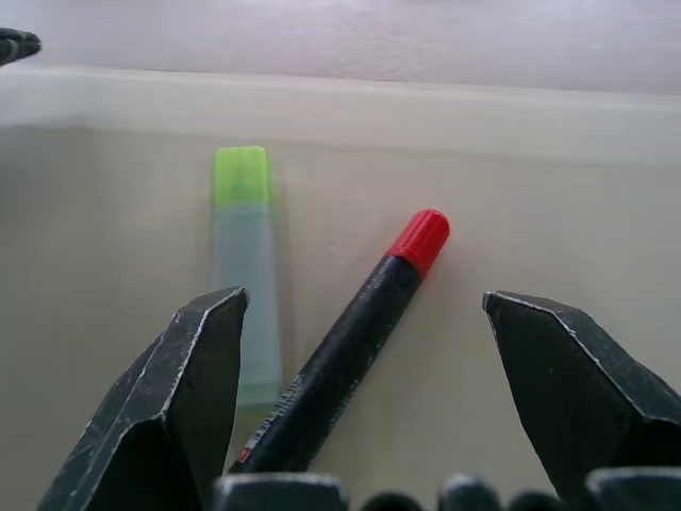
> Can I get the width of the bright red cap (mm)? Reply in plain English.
Looks like 15 millimetres.
